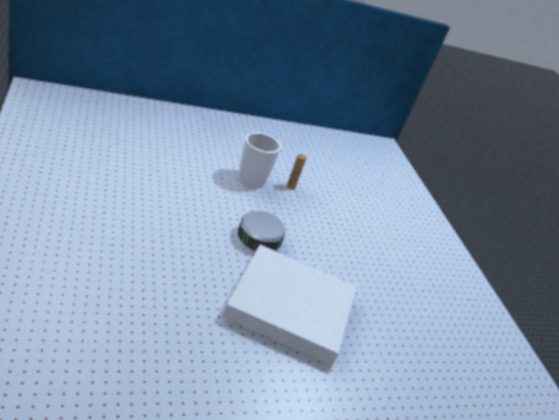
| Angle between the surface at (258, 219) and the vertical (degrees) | 90 |
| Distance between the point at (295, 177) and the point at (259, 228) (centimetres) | 21.2 |
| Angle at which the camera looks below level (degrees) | 35 |
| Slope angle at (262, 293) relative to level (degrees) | 0 |
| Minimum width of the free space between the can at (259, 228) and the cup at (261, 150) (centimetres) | 10.9 |
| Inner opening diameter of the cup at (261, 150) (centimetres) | 6.6 |
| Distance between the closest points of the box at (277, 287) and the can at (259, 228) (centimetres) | 1.0 |
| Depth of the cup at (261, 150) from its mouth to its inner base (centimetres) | 9.4 |
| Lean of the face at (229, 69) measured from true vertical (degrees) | 0 |
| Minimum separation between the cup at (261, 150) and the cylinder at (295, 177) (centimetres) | 4.1 |
